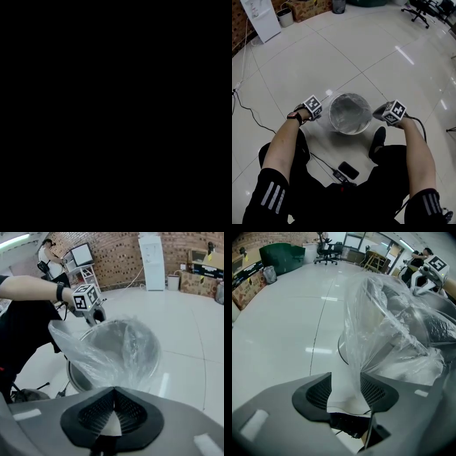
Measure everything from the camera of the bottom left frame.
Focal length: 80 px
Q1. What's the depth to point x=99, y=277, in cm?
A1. 178.2 cm

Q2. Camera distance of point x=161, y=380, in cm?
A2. 36.4 cm

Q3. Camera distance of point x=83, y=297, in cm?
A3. 25.5 cm

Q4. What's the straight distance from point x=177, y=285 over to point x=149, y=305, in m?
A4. 0.749 m

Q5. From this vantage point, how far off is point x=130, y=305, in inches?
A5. 39.1 in

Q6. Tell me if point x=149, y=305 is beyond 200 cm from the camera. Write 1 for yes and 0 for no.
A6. 0

